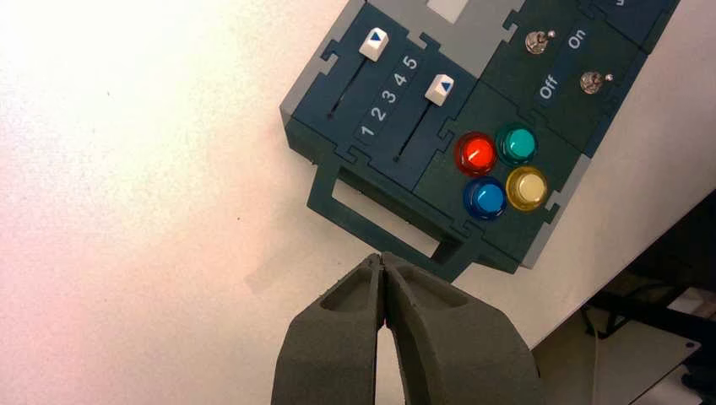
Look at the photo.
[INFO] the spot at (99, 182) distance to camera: 31.1 cm.
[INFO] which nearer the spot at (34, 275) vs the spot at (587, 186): The spot at (34, 275).
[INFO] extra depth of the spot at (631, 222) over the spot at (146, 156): 6.4 cm.
